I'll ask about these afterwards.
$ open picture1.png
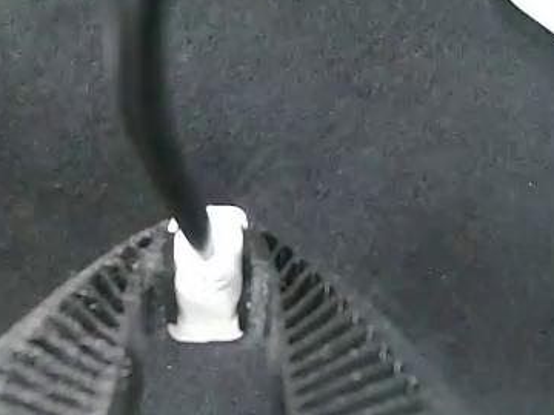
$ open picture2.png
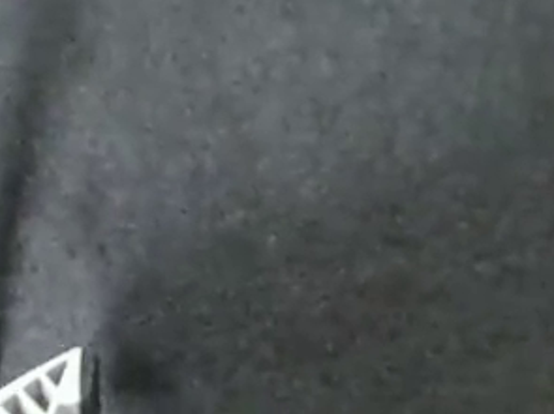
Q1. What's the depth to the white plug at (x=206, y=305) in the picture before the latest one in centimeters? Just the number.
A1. 12.8

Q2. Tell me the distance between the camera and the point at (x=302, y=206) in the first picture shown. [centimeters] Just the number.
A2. 22.8

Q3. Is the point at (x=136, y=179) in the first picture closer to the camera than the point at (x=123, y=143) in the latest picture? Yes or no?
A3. no

